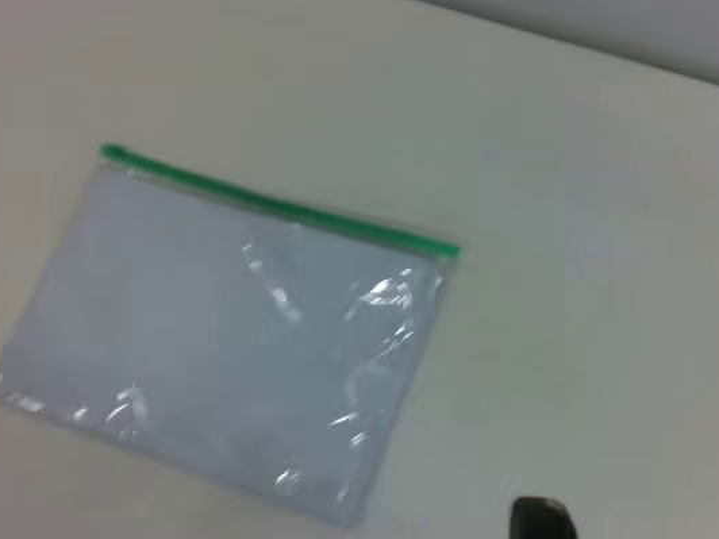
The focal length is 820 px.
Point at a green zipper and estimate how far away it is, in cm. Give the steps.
Location: (387, 235)
Edges: (101, 152), (454, 257)
Size in pixels = √((454 − 101)² + (257 − 152)²) = 368 px
Physical size ≈ 32.3 cm
Distance from the camera = focal length × physical size ÷ size in pixels = 820 × 32.3 ÷ 368 = 72.0 cm
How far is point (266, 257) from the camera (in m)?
0.676
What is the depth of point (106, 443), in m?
0.645
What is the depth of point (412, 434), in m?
0.622
